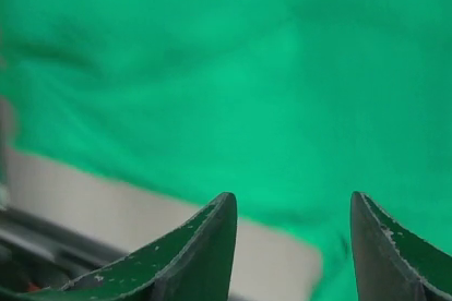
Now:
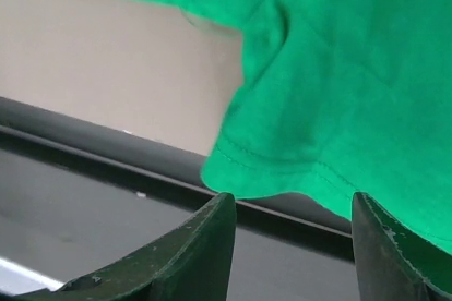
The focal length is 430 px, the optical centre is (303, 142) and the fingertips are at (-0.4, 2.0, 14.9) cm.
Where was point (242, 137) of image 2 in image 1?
out of view
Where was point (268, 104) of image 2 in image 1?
[337, 293]
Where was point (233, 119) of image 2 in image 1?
out of view
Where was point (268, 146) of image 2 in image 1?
out of view
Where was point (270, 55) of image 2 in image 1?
[339, 266]
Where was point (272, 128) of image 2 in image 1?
out of view
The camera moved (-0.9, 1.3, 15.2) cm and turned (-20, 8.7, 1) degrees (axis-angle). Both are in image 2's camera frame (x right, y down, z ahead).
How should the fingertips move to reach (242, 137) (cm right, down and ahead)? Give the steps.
Same point in image 1: out of view, so can't triangulate
Estimated depth ≈ 18.5 cm
Right of the camera = (x − centre x) × depth / focal length = (242 − 303) × 18.5 / 430 = -2.6 cm
Down from the camera = (y − centre y) × depth / focal length = (137 − 142) × 18.5 / 430 = -0.2 cm
Offset = (right, down, depth) − fingertips = (-2.6, -0.2, 18.5) − (-0.4, 2.0, 14.9) = (-2.2, -2.2, 3.6) cm
Between the fingers? no
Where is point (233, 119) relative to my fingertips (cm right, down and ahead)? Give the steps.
Same point in image 1: out of view, so can't triangulate
Estimated depth ≈ 18.6 cm
Right of the camera = (x − centre x) × depth / focal length = (233 − 303) × 18.6 / 430 = -3.0 cm
Down from the camera = (y − centre y) × depth / focal length = (119 − 142) × 18.6 / 430 = -1.0 cm
Offset = (right, down, depth) − fingertips = (-3.0, -1.0, 18.6) − (-0.4, 2.0, 14.9) = (-2.6, -3.0, 3.7) cm
Between the fingers? no
